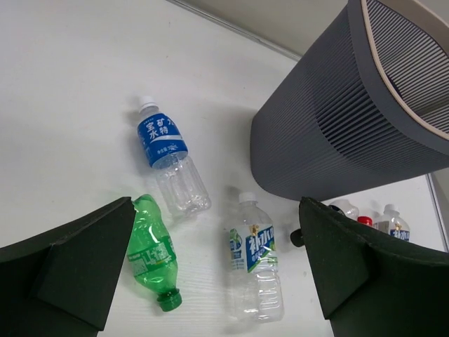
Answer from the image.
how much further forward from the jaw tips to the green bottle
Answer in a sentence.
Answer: The approach depth from the fingertips to the green bottle is about 57 mm.
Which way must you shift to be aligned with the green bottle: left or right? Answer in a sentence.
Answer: Compared with the jaws, the green bottle is off to the left.
